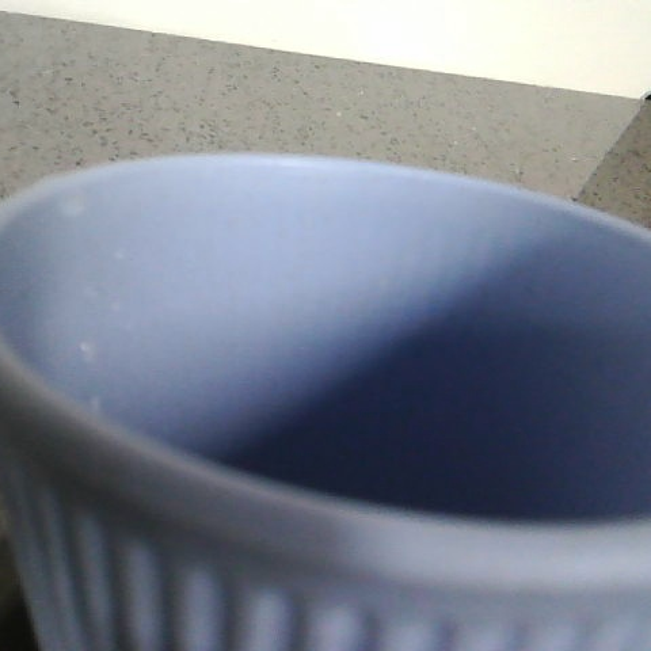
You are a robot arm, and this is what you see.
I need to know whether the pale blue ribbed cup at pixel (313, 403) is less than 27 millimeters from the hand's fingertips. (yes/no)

Yes.

